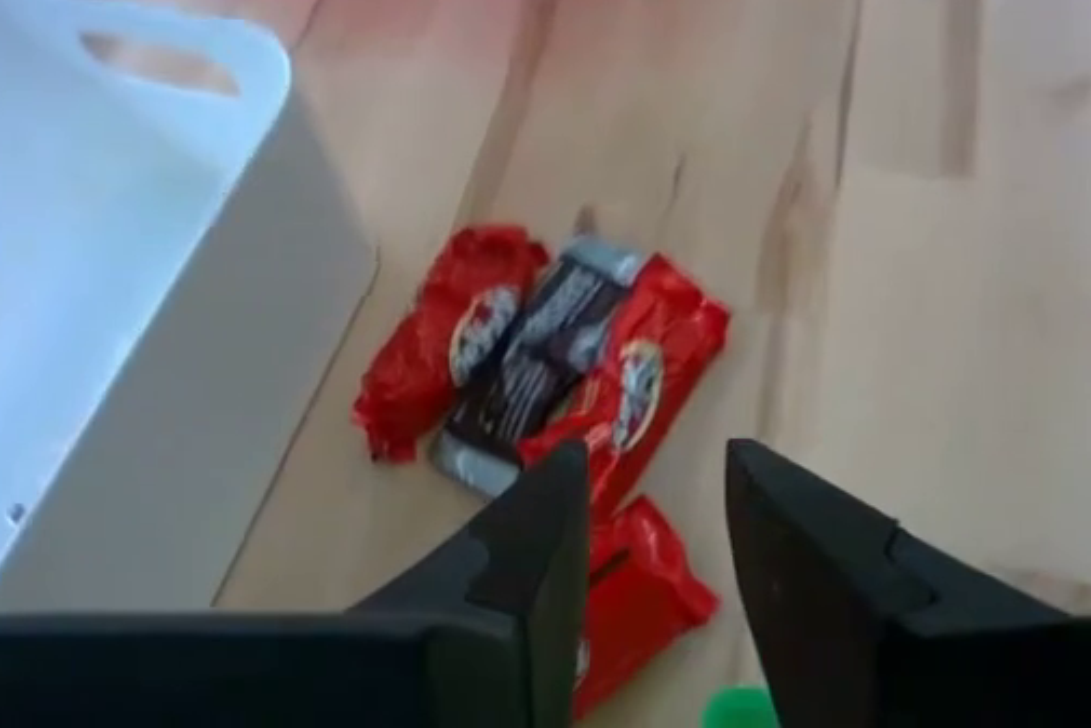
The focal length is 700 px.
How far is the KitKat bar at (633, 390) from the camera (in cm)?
20.3
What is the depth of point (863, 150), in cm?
24.7
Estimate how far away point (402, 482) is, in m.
0.215
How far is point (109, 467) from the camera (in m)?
0.152
